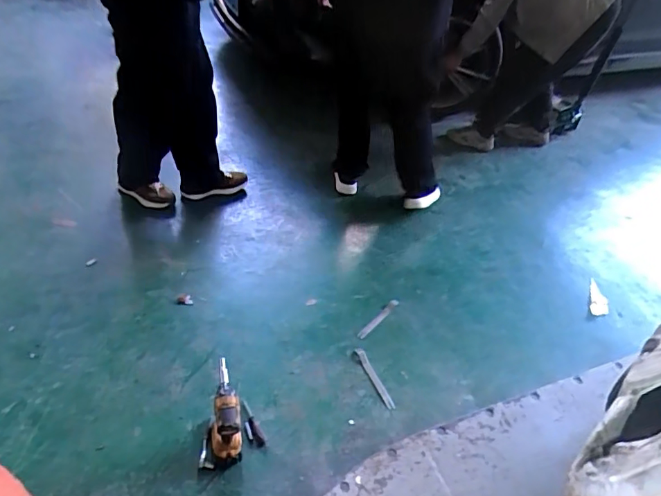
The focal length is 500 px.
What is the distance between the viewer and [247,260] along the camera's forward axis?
6.027 ft

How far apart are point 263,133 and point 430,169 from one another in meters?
0.781

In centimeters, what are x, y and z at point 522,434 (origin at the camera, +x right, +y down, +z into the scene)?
(50.7, 49.1, 131.7)

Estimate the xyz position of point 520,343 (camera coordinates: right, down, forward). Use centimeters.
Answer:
(63.4, 31.8, 166.5)

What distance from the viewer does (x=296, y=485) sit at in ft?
4.463

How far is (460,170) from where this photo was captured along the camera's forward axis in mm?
2412

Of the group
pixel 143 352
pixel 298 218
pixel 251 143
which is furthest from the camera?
pixel 251 143

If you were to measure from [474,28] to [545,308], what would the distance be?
4.249 feet

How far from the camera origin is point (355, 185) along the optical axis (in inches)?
88.83

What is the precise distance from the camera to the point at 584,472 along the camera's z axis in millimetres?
741

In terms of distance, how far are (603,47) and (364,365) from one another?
1860mm

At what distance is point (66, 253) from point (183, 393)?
0.631 m

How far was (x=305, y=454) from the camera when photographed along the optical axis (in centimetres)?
141.9

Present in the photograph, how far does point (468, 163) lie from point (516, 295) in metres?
0.751

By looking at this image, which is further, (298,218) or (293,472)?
(298,218)

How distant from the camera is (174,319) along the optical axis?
1.657 meters

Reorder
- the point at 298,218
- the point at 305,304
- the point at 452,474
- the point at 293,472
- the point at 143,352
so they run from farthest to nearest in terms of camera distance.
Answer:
the point at 298,218, the point at 305,304, the point at 143,352, the point at 293,472, the point at 452,474

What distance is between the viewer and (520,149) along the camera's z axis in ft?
8.501

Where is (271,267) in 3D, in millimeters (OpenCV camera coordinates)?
(-218, 73, 1842)

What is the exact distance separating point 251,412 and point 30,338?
2.281 feet

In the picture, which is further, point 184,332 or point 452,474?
point 184,332

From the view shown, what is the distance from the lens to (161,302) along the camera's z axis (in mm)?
1674

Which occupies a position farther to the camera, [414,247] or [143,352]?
[414,247]
